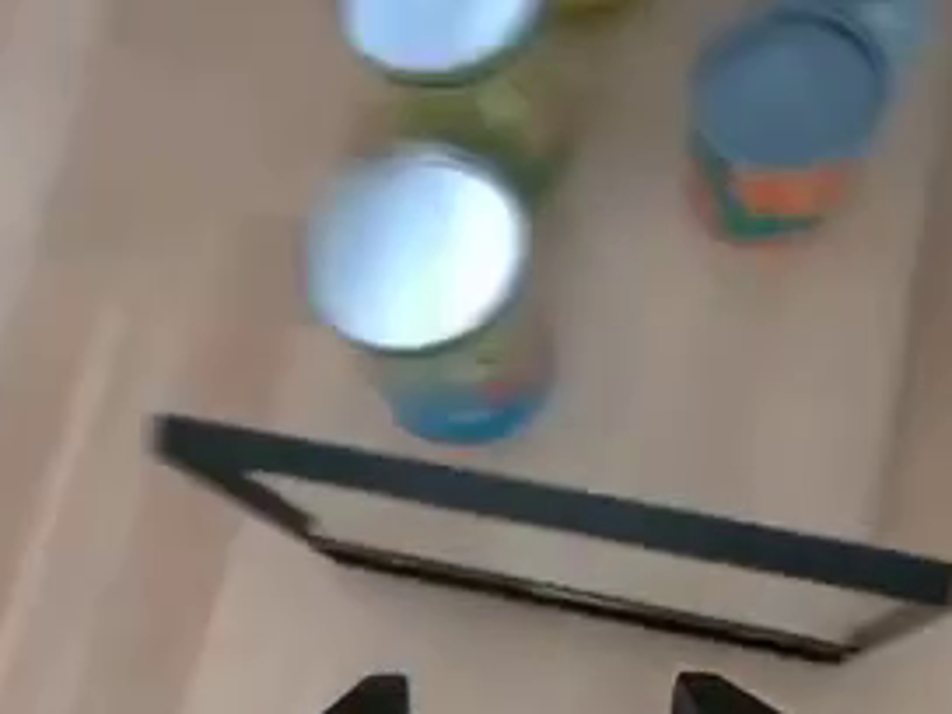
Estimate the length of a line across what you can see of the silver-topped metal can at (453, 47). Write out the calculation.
Physical span ≈ 5.6 cm
Edges: (364, 61), (541, 34)
Span in pixels = √((541 − 364)² + (61 − 34)²) = 179 px
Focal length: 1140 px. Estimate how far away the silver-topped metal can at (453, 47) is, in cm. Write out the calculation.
Distance from the camera = focal length × physical span ÷ span in pixels = 1140 × 5.6 ÷ 179 = 35.7 cm
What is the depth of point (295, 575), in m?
0.46
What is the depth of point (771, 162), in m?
0.36
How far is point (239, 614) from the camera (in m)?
0.46
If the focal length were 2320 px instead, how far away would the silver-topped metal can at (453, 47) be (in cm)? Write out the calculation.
Distance from the camera = focal length × physical span ÷ span in pixels = 2320 × 5.6 ÷ 179 = 72.6 cm
